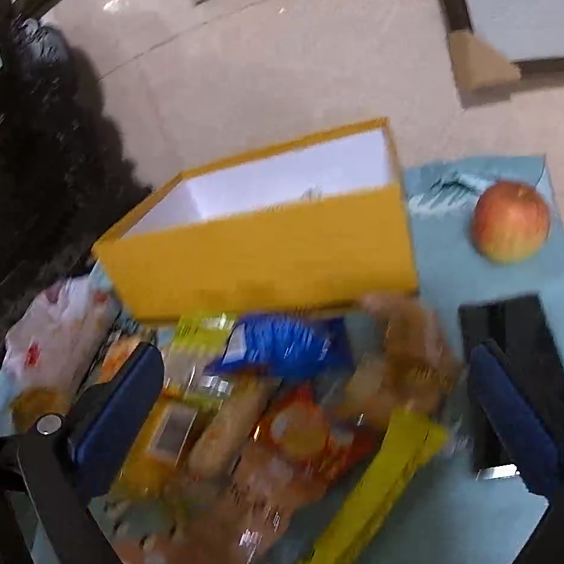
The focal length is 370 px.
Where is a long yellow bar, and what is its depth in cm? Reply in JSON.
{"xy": [371, 495], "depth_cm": 16.3}
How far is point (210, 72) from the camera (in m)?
0.512
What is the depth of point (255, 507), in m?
0.163
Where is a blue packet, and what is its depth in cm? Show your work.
Pixel: (287, 342)
Edges: (226, 345), (350, 350)
Size in pixels = √((350 − 226)² + (350 − 345)²) = 124 px
Real size ≈ 9.6 cm
Depth = focal length × real size / size in pixels = 370 × 9.6 / 124 = 28.6 cm
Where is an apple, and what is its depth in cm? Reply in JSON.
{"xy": [510, 222], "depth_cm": 29.4}
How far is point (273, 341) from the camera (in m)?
0.268
